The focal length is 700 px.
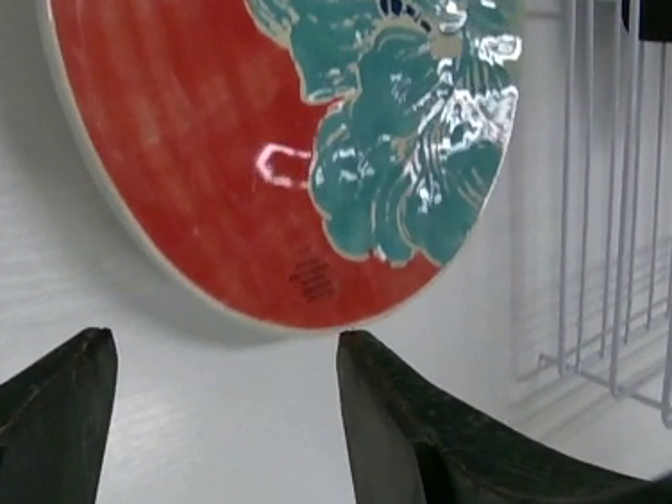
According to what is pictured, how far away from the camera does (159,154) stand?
7.88 inches

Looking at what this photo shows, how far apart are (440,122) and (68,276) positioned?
16.5 cm

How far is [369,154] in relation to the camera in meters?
0.272

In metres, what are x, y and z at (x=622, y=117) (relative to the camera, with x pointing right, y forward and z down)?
(0.173, 0.449, -0.082)

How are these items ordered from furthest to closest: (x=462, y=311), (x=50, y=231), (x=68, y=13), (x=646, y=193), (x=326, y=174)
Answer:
(x=646, y=193) > (x=462, y=311) > (x=326, y=174) > (x=50, y=231) > (x=68, y=13)

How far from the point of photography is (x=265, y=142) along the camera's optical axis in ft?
0.769

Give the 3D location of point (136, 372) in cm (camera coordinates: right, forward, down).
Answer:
(-6.4, 21.8, 3.9)

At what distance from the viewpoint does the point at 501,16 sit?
0.303 m

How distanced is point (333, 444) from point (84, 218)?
0.146 metres

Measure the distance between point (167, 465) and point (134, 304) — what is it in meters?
0.058

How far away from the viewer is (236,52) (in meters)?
0.223

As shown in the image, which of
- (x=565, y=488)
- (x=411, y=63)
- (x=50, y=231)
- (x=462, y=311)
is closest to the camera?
(x=565, y=488)

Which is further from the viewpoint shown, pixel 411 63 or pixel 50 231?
pixel 411 63

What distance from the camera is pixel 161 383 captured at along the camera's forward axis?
0.225m

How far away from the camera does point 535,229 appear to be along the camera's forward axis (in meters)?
0.388

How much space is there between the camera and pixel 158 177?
19.9 centimetres

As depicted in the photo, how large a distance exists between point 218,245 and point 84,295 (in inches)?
1.72

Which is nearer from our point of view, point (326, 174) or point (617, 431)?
point (326, 174)

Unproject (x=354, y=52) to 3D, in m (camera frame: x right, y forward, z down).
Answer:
(0.006, 0.262, -0.073)

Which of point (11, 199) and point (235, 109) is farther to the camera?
point (235, 109)

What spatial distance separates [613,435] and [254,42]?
388 millimetres

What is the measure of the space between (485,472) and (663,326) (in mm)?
506

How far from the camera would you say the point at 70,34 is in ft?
0.557
